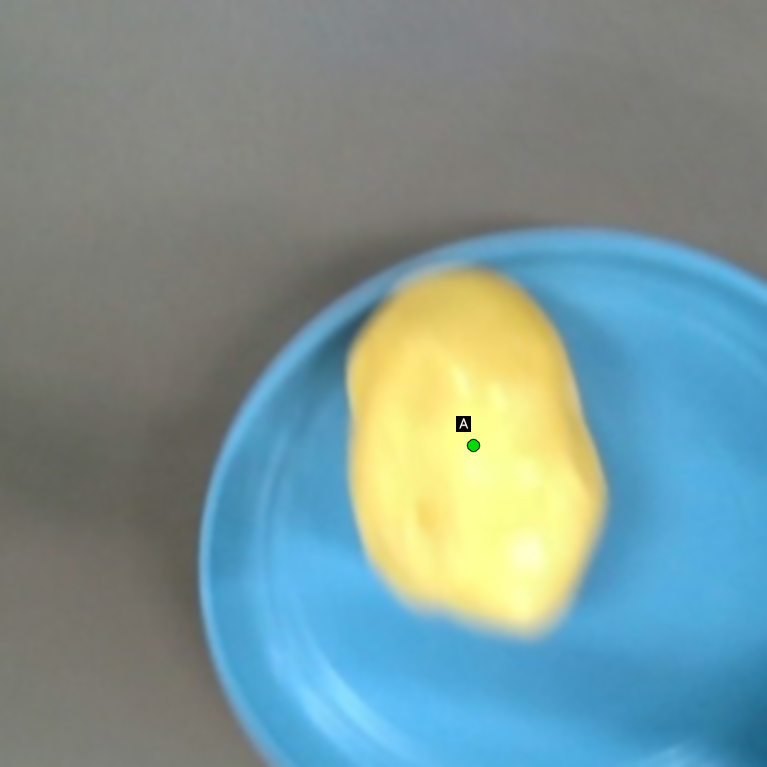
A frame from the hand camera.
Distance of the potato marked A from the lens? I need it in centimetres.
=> 22.2
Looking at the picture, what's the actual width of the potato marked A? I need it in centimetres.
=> 5.8
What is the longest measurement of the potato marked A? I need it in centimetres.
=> 8.4
